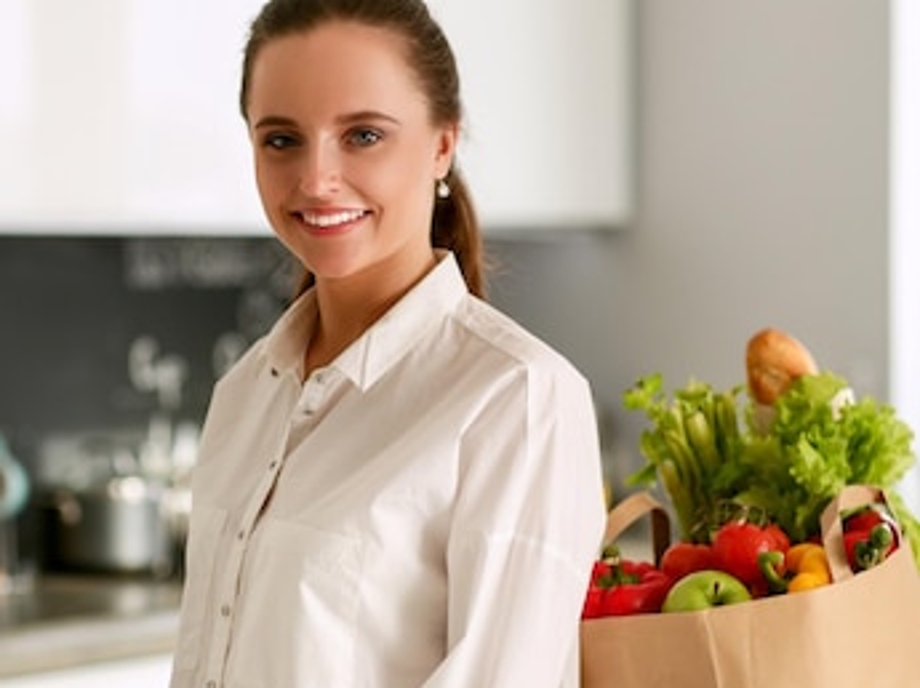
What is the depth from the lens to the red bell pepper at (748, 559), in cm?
289.1
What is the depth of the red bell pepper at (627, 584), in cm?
292.3
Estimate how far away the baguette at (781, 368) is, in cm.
305.6
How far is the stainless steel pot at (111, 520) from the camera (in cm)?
556.2
